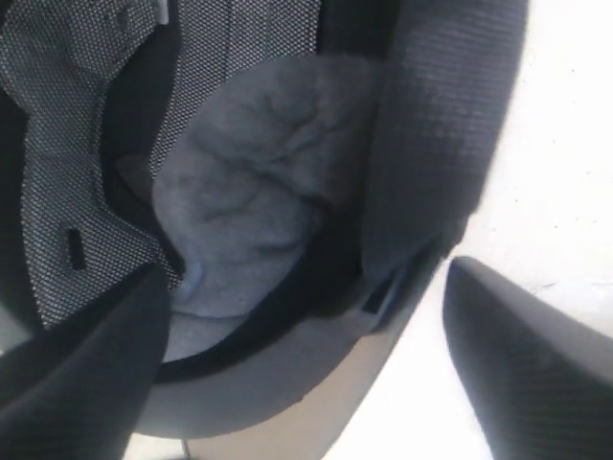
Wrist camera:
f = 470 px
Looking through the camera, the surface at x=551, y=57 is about 0.210 m away.
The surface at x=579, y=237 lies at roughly 0.218 m from the camera.
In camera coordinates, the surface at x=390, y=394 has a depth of 0.262 m.
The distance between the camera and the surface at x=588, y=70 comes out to 0.206 m.
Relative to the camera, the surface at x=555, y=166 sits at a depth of 0.216 m.
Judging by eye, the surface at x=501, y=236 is 0.229 m from the camera.
